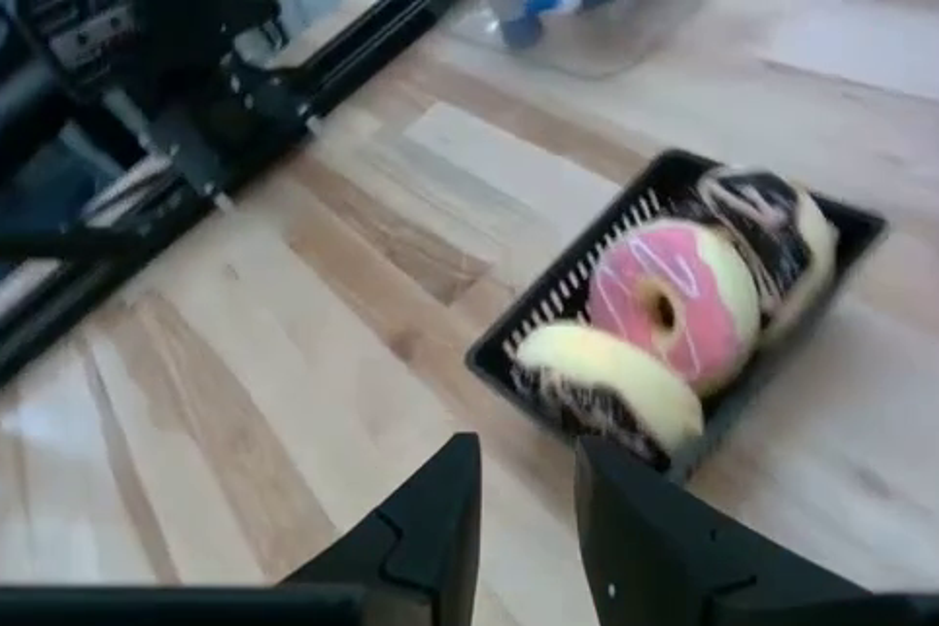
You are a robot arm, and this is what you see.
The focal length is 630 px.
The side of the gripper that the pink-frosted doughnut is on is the right.
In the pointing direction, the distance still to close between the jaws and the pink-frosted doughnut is 166 millimeters.
